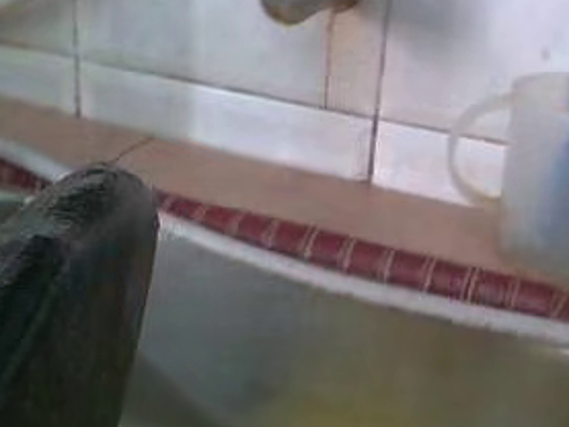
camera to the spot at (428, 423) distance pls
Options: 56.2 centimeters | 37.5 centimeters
37.5 centimeters
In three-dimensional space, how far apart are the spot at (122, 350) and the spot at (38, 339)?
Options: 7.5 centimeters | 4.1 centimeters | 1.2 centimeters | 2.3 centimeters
2.3 centimeters
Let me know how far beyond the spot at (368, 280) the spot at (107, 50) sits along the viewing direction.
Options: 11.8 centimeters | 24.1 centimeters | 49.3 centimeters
11.8 centimeters
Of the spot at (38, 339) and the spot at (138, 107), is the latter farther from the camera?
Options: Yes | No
Yes
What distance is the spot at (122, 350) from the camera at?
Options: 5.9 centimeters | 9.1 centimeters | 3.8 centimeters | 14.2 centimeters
9.1 centimeters
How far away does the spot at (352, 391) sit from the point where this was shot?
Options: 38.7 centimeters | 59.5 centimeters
38.7 centimeters
